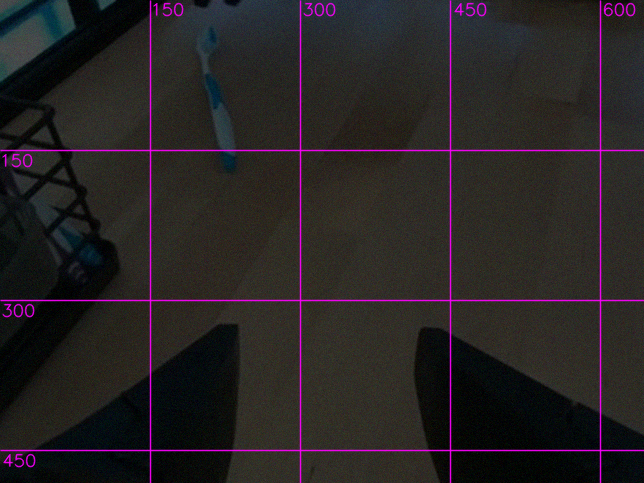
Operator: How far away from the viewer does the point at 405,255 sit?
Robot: roughly 319 millimetres
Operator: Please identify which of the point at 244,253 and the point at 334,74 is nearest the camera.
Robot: the point at 244,253
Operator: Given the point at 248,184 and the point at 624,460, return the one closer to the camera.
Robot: the point at 624,460
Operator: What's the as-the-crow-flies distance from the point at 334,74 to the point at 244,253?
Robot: roughly 197 millimetres
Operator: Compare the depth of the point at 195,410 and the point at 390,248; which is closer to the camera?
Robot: the point at 195,410
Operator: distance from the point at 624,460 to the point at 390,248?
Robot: roughly 261 millimetres
